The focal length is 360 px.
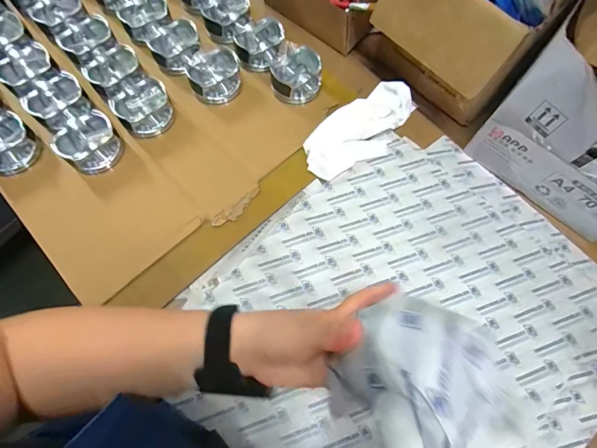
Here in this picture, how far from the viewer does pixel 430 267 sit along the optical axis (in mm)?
504

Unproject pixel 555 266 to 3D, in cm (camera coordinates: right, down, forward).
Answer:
(35.8, 5.9, 50.8)

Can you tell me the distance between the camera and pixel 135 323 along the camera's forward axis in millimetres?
293

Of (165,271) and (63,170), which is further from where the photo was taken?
(63,170)

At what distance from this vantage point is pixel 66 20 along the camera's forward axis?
602 millimetres

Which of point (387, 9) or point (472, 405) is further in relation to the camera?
point (387, 9)

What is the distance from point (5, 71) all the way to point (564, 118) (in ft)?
2.597

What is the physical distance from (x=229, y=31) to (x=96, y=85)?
0.229m

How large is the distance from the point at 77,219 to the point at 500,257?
1.993ft

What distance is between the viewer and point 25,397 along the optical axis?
0.820 feet

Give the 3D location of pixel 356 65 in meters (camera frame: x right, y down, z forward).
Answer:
(0.104, -0.282, 0.647)

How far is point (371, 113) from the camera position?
567 mm

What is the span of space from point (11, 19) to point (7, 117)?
199mm

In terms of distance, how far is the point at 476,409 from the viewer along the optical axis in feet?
0.698

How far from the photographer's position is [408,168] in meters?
0.558

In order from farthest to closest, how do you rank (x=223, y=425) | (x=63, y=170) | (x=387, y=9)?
(x=63, y=170) → (x=387, y=9) → (x=223, y=425)

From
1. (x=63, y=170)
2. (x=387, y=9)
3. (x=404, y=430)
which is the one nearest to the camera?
(x=404, y=430)

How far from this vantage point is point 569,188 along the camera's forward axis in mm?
478

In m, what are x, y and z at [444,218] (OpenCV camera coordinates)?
(0.212, -0.008, 0.531)

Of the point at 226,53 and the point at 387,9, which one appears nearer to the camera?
the point at 387,9

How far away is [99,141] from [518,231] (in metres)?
0.611

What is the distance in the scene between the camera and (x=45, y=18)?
0.601m

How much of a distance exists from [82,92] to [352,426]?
23.52 inches
